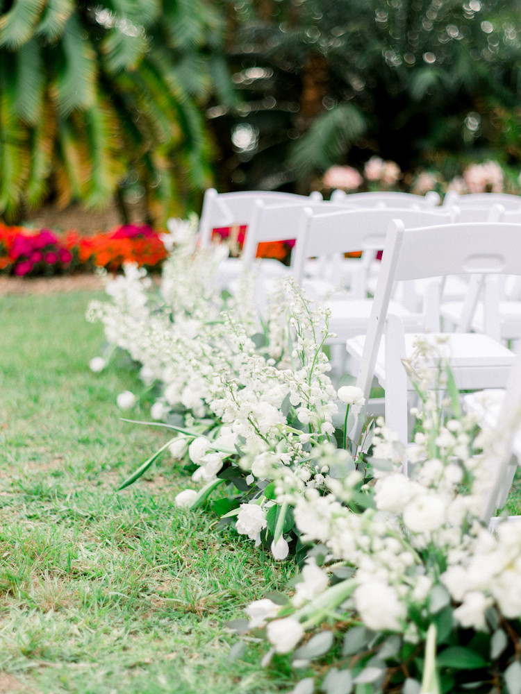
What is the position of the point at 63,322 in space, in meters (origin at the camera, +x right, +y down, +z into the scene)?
(-1.63, -0.20, 5.59)

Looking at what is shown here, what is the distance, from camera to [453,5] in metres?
9.95

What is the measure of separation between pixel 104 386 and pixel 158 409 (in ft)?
2.89

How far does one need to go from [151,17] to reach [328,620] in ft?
24.9

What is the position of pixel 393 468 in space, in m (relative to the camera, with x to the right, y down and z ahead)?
(0.29, 0.27, 1.48)

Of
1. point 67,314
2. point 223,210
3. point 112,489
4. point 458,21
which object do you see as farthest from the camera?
point 458,21

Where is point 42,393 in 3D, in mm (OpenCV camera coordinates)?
(-1196, 258, 3709)

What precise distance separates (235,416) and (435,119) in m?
9.36

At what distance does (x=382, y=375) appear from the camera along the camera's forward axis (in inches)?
82.9

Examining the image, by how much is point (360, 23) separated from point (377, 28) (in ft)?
1.22

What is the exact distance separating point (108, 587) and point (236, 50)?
9.95 m

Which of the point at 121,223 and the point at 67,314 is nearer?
the point at 67,314

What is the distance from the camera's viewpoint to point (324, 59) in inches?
394

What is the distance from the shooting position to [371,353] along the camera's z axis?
189cm

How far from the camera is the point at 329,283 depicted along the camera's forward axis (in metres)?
4.05

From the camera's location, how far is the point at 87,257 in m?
7.61

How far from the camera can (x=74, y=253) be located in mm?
7590

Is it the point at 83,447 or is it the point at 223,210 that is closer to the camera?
the point at 83,447

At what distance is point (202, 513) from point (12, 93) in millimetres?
6847

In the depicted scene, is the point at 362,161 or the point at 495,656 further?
the point at 362,161

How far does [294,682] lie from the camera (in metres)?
1.48

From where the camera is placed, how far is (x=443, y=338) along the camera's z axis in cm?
144

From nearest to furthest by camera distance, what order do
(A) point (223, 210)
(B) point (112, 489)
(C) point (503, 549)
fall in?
(C) point (503, 549) → (B) point (112, 489) → (A) point (223, 210)
